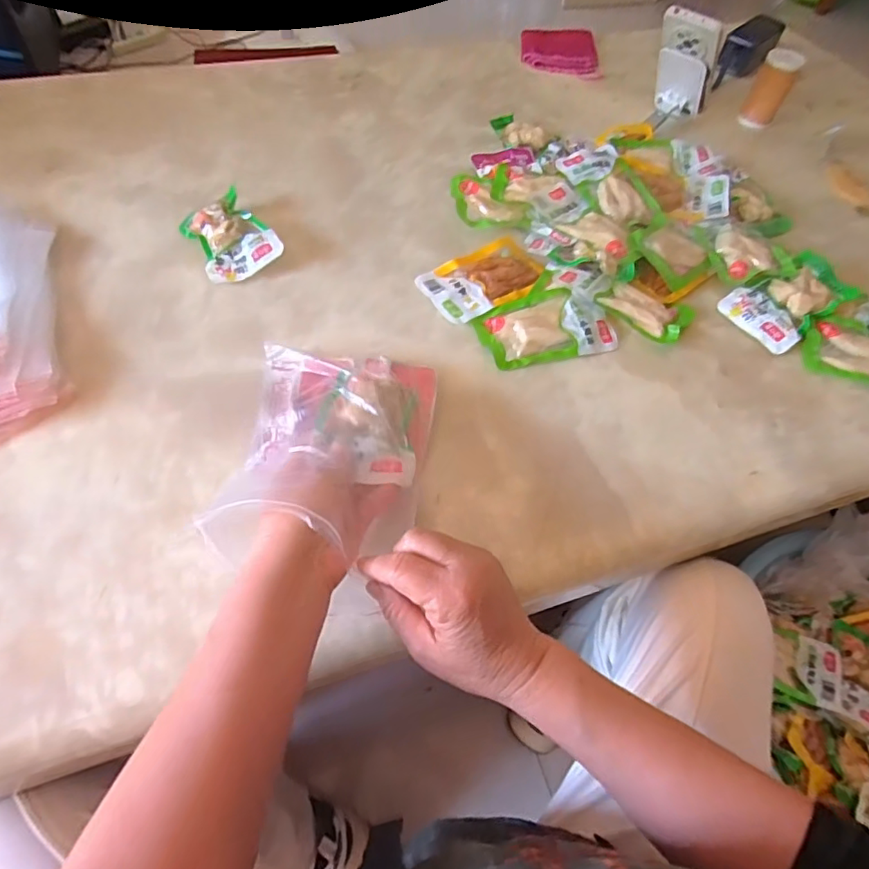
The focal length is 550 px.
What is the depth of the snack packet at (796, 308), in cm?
58.5
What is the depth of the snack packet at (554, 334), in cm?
55.4
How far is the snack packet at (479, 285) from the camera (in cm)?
58.8
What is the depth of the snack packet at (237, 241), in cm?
58.8
